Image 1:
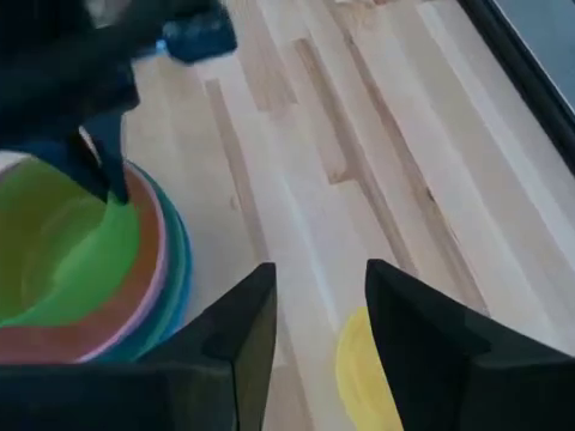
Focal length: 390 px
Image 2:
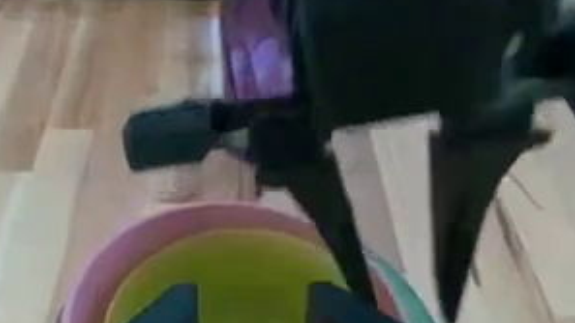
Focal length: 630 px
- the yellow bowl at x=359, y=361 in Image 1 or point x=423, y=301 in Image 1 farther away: yellow bowl at x=359, y=361 in Image 1
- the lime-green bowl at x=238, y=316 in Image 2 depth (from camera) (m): 0.318
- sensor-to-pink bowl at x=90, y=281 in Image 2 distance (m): 0.275
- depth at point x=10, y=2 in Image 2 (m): 0.626
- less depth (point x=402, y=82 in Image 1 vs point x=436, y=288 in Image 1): point x=436, y=288 in Image 1
